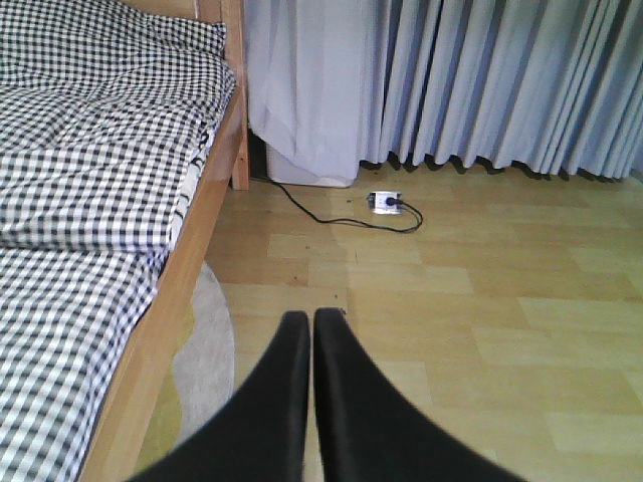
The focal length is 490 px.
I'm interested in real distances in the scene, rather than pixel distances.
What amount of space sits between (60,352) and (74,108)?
62.2cm

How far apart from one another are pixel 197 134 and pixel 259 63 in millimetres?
748

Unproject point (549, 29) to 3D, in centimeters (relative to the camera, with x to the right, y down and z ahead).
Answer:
(84.0, -67.2, 177.1)

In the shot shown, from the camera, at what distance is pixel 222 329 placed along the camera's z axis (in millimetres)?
1326

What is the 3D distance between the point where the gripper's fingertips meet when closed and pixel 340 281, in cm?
141.2

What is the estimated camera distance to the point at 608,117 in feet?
6.341

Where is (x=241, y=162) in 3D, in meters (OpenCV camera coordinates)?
(-0.256, -0.215, 1.851)

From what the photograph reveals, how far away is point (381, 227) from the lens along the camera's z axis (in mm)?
1765

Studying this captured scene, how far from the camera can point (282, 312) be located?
1403 mm

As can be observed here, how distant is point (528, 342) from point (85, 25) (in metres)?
1.492

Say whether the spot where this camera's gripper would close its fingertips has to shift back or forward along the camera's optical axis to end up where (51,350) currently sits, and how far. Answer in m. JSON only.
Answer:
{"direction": "forward", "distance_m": 0.527}

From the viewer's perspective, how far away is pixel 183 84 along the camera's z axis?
4.423ft

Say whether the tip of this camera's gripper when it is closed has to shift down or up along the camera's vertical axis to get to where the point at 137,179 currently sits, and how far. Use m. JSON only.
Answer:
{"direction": "up", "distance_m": 0.101}

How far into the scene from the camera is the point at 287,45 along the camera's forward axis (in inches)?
66.47

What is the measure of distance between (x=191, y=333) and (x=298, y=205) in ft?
2.329

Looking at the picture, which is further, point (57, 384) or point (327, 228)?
point (327, 228)

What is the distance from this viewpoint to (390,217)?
1.822m

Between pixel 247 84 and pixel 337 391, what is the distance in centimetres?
174.4

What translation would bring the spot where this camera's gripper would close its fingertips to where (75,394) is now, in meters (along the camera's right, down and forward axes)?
(-0.288, 0.184, 0.497)

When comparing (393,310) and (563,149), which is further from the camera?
(563,149)

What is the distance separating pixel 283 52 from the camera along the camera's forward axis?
1704mm

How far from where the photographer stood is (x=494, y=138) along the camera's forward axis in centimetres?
204.7

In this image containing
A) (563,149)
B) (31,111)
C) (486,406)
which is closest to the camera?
(31,111)

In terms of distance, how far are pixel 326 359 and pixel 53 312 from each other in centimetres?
71.3

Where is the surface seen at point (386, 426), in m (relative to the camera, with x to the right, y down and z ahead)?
(0.011, 0.029, 0.072)

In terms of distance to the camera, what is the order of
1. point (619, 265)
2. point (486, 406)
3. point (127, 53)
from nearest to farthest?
point (486, 406) < point (127, 53) < point (619, 265)

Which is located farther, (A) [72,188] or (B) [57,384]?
(A) [72,188]
